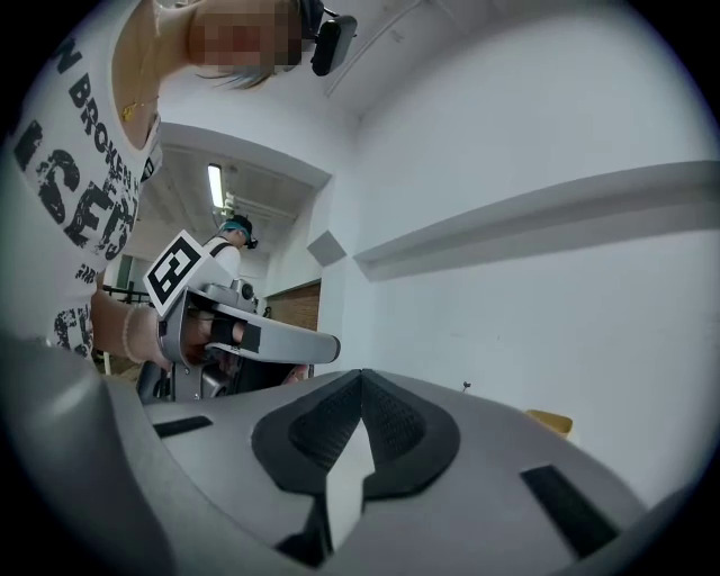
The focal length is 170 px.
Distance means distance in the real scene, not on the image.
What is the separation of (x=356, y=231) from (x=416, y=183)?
52.6 centimetres

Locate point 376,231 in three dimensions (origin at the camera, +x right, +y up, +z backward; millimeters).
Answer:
(80, 326, -975)

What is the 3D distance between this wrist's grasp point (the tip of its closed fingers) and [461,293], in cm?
72.7

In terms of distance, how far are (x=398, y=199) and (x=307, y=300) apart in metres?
1.888

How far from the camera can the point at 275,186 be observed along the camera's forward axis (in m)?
2.806

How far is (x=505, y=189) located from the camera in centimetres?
44.0

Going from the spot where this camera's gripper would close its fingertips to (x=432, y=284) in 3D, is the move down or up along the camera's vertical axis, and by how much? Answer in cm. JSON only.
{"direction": "up", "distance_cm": 6.4}

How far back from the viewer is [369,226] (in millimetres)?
1039

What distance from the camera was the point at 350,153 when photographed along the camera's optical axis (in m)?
1.401

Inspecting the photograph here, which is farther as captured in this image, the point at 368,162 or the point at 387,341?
the point at 368,162

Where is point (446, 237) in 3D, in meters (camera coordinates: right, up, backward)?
(0.415, 0.241, -0.781)

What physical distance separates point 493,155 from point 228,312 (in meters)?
0.890

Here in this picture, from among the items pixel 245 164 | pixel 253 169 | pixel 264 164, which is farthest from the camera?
pixel 253 169

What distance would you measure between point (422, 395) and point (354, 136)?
2.168 meters

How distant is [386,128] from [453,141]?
30.52 inches

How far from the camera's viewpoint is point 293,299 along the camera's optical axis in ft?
9.722

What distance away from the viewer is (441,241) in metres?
0.799

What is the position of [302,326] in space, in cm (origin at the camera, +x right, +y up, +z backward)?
(-89.0, -59.7, -237.0)

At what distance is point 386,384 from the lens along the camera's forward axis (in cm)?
8.6

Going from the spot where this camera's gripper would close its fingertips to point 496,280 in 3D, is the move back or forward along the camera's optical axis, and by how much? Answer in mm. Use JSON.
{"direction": "forward", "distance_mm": 464}

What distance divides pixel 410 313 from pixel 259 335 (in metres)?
0.863

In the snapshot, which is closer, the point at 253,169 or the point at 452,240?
the point at 452,240

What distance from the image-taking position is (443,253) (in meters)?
0.784

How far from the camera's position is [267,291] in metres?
5.075

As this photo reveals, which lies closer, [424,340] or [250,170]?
[424,340]

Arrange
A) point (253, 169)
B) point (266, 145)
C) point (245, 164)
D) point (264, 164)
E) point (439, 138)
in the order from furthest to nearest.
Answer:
point (253, 169) > point (245, 164) > point (264, 164) > point (266, 145) > point (439, 138)

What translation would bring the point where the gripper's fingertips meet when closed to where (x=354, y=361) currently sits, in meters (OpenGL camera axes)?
(-0.045, -0.446, -0.957)
